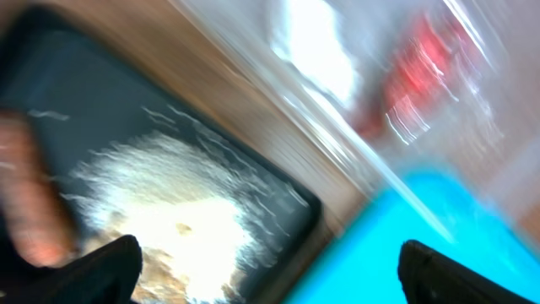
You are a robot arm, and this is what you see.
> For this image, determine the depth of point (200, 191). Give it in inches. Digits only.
9.4
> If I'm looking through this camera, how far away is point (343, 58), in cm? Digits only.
23.6
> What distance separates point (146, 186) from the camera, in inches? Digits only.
9.1
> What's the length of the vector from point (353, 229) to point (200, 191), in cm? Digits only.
15.0
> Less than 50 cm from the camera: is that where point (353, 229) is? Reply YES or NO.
YES
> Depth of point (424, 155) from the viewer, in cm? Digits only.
26.2
